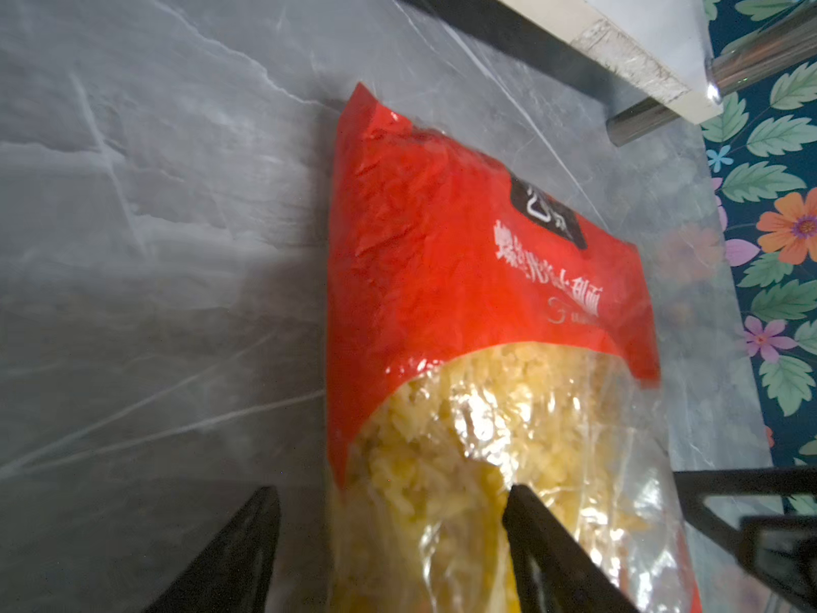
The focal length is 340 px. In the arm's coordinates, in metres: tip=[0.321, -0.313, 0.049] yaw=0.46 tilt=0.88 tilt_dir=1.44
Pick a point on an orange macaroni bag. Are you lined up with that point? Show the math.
Orange macaroni bag: pixel (496, 373)
Going straight down, the gripper lands at: (393, 508)
Gap right in the picture ≈ 0.021 m
Gap up in the picture ≈ 0.034 m
Picture right, in the arm's axes = (cos(yaw), sin(yaw)) = (cos(0.46), sin(0.46)) = (0.896, 0.444)
Picture up, in the arm's axes = (-sin(yaw), cos(yaw)) = (-0.444, 0.896)
Move = gap right × picture right + gap up × picture up = 0.021 × (0.896, 0.444) + 0.034 × (-0.444, 0.896) = (0.004, 0.040) m
Target = tip + move = (0.321, -0.313) + (0.004, 0.040) = (0.325, -0.273) m
Length of the move = √(0.004² + 0.040²) = 0.040 m
Lined up (within 0.02 m)? 0.040 ≥ 0.02, so no
